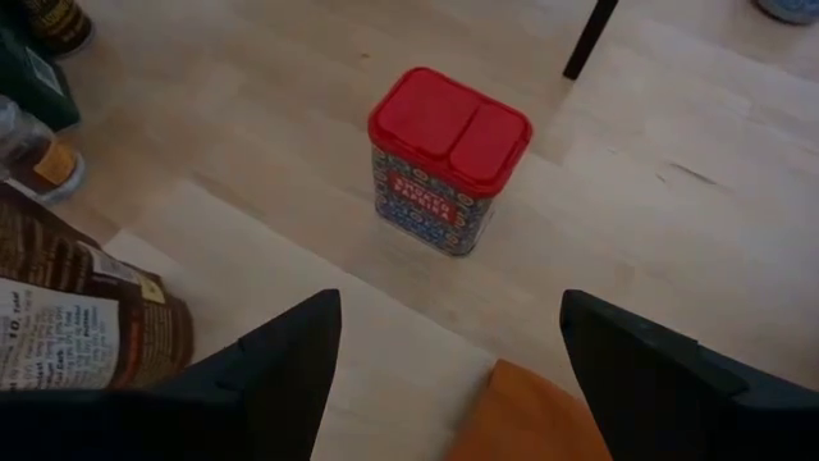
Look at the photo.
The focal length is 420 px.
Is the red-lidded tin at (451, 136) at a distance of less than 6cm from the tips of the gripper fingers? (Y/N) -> N.
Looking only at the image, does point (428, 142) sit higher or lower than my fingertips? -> Higher.
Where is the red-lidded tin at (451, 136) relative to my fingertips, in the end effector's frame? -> Right: 0.6cm, up: 3.1cm, forward: 8.9cm.
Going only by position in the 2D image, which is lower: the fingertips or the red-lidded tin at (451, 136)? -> The fingertips.
